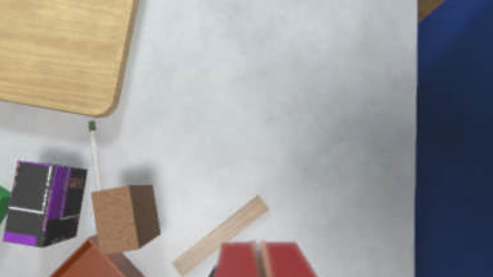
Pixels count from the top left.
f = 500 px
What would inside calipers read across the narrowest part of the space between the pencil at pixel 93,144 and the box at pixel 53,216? around 0.7 cm
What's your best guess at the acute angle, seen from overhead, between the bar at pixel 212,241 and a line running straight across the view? around 39°
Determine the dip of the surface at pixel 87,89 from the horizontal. around 0°
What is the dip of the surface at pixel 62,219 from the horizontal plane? around 90°
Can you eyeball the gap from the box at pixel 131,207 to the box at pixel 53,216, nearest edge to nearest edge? around 4.3 cm
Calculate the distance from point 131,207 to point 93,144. around 15.0 cm
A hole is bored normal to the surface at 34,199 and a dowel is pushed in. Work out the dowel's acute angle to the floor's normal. around 0°
